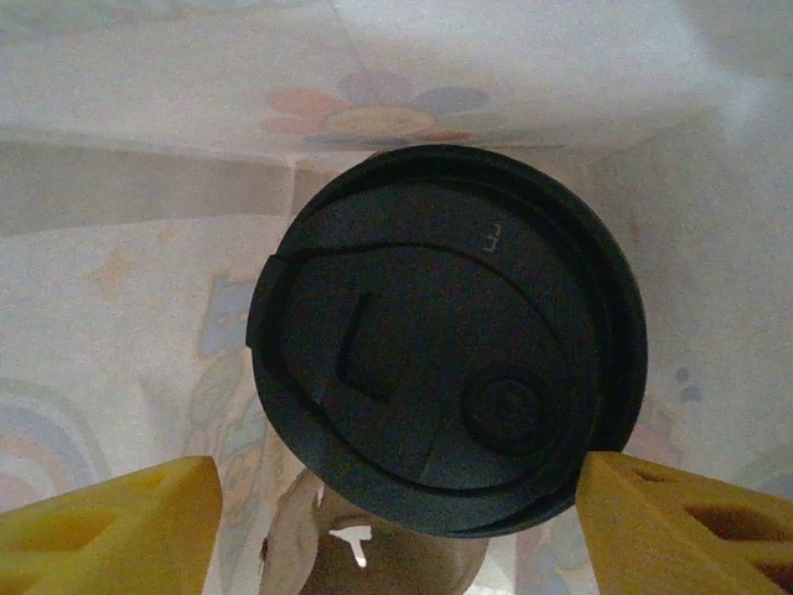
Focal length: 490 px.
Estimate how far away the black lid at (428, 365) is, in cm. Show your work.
Physical size ~ 7.9 cm
Edge pixels: (324, 480), (579, 200)
Size in pixels = sqrt((579 - 324)**2 + (480 - 200)**2) = 379 px
Distance from the camera = focal length * physical size / size in pixels = 490 * 7.9 / 379 = 10.2 cm
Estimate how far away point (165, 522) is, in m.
0.074
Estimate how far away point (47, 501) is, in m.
0.075
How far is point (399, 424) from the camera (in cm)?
10.2
